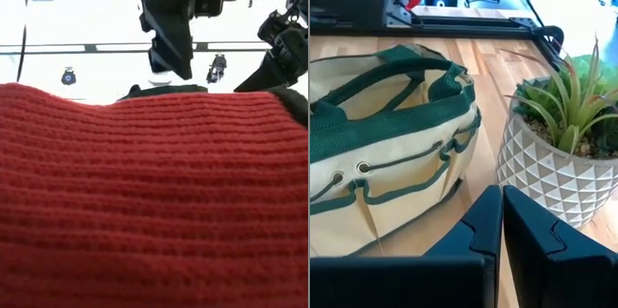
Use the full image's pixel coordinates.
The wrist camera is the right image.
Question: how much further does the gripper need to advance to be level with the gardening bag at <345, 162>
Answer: 85 millimetres

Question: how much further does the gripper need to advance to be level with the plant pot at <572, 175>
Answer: 114 millimetres

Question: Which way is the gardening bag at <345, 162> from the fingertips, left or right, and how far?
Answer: left by 105 millimetres

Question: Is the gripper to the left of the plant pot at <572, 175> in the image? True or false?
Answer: true

